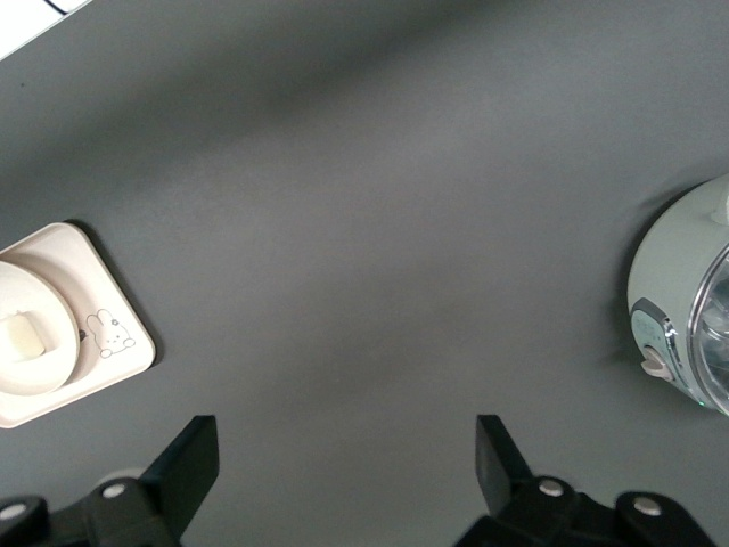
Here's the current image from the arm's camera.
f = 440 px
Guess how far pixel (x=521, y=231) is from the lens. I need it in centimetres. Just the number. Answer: 50.8
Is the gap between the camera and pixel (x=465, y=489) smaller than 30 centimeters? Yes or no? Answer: no
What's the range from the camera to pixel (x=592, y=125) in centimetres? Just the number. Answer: 46.9
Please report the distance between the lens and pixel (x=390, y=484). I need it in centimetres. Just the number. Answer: 62.8
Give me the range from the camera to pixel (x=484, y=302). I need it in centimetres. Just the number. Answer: 53.7
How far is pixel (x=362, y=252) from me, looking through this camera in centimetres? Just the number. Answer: 53.4
